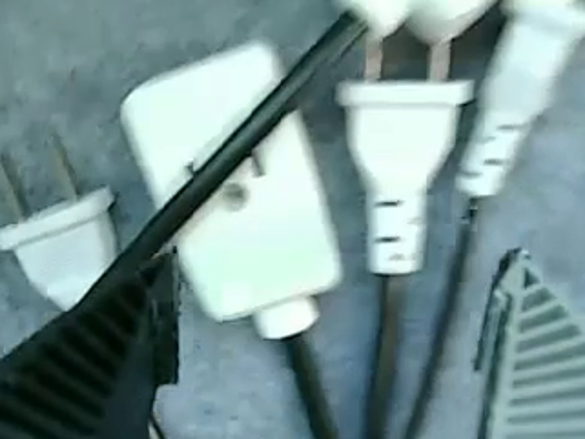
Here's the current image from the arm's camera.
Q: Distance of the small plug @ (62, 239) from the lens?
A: About 16.6 cm.
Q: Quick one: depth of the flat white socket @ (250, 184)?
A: About 15.3 cm.
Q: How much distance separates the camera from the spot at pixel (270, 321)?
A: About 16.4 cm.
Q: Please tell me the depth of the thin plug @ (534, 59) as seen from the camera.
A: About 14.5 cm.
